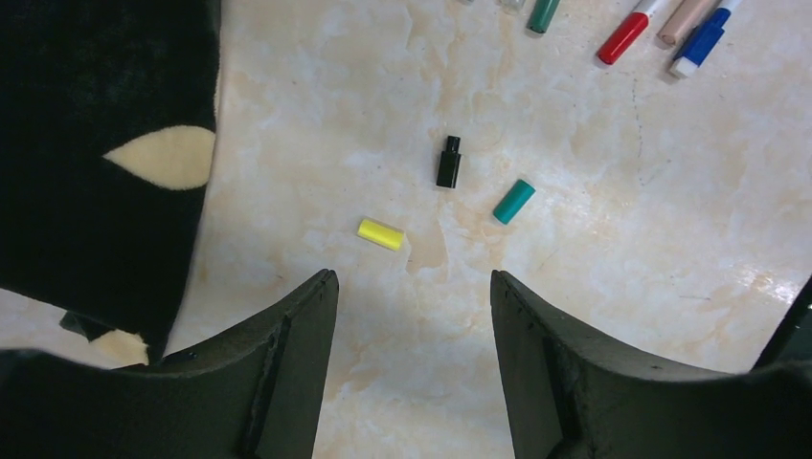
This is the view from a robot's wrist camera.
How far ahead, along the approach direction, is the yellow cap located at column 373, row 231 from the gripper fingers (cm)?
10cm
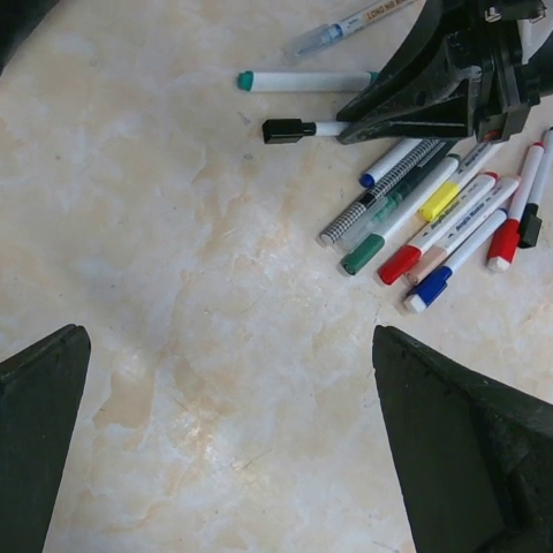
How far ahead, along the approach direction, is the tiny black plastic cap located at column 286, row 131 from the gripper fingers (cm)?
19cm
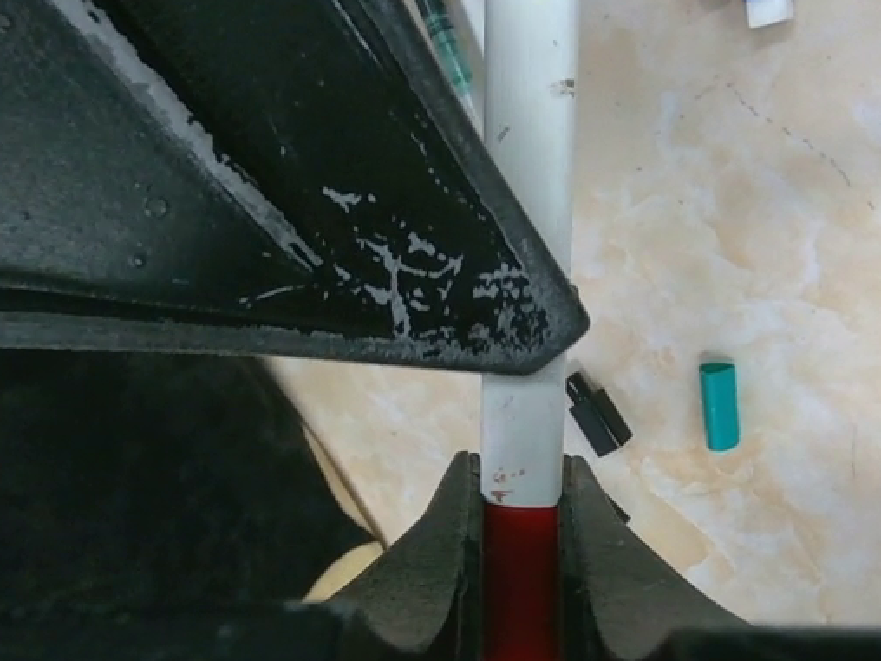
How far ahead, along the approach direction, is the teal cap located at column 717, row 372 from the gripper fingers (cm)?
9cm
